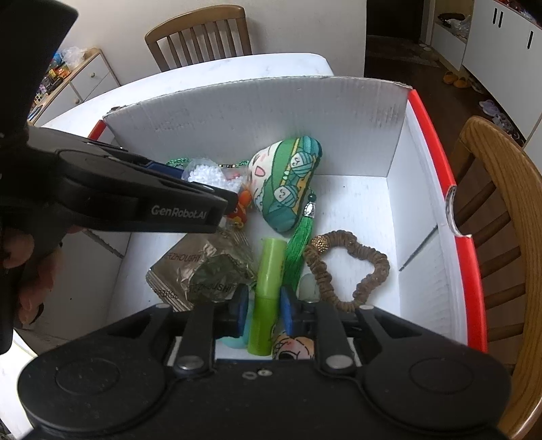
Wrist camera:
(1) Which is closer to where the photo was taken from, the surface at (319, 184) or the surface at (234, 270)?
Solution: The surface at (234, 270) is in front.
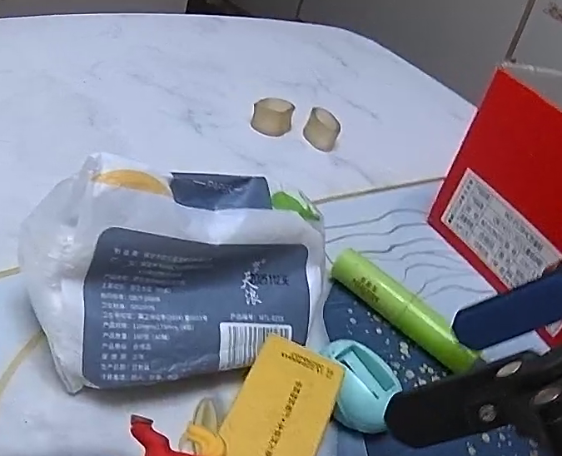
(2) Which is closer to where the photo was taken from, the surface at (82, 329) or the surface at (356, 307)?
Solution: The surface at (82, 329) is in front.
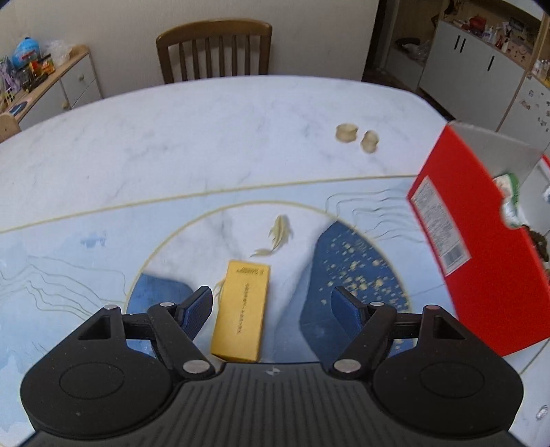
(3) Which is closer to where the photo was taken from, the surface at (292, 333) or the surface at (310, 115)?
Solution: The surface at (292, 333) is in front.
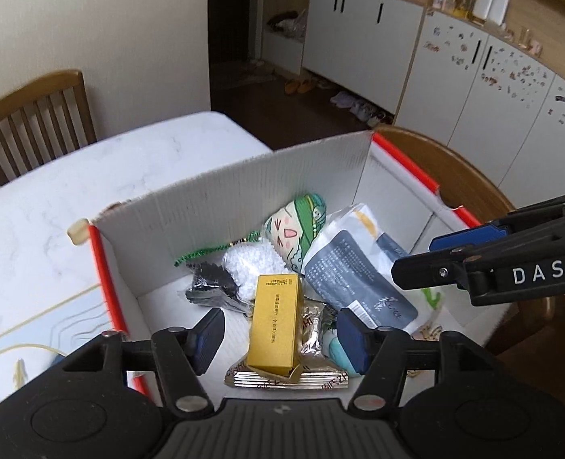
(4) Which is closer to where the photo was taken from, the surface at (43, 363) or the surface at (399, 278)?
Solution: The surface at (399, 278) is in front.
